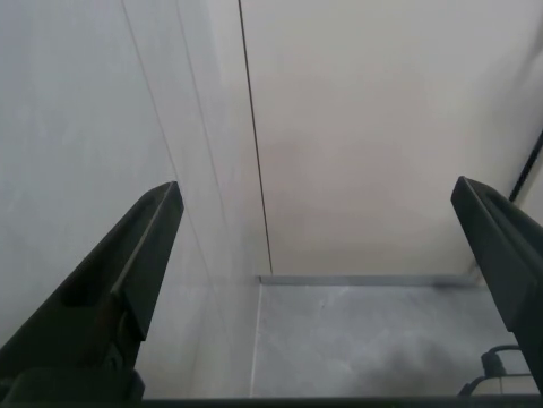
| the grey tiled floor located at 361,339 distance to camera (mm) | 756 |
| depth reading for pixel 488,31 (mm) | 488 |
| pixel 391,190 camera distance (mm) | 694 |
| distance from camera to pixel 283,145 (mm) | 640 |
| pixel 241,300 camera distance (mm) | 652 |
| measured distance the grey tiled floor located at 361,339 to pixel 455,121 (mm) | 464 |
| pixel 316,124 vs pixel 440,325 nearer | pixel 316,124 |
